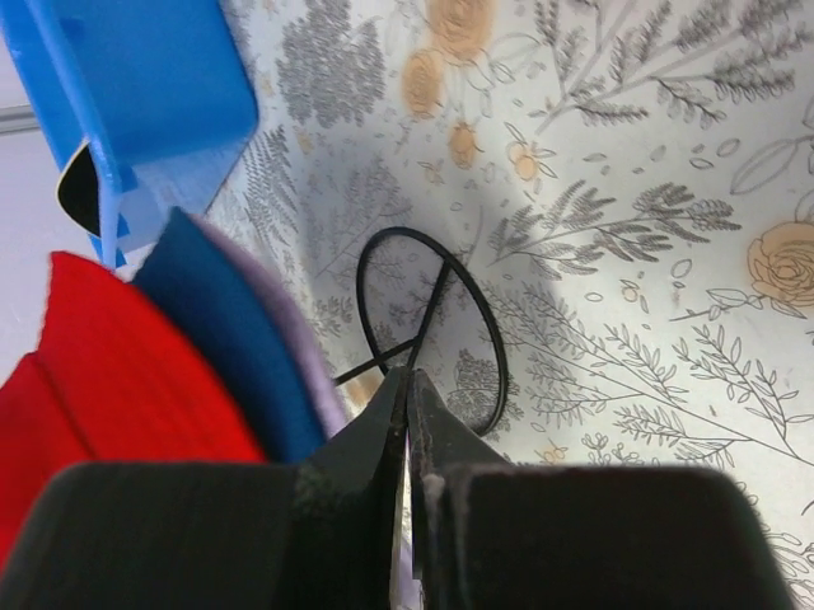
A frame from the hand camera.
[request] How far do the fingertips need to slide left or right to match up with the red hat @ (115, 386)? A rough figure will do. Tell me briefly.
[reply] Compared with the fingertips, the red hat @ (115, 386) sits off to the side by 4in left.
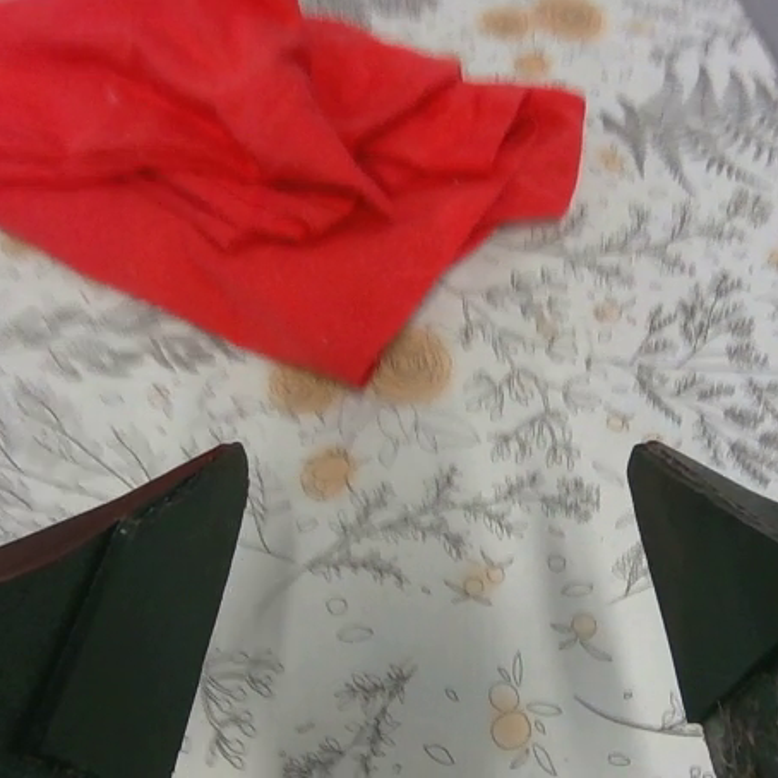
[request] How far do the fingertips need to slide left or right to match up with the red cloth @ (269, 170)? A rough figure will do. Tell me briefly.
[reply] Compared with the fingertips, the red cloth @ (269, 170) sits off to the side by 3in left.
